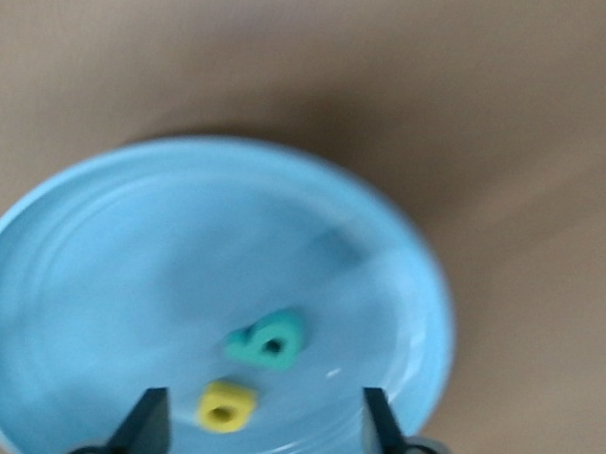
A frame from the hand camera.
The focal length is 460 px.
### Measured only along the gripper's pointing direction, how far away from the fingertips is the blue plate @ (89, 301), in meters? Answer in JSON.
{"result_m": 0.027}

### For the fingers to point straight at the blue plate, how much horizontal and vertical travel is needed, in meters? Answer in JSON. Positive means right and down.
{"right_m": -0.074, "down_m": -0.032}

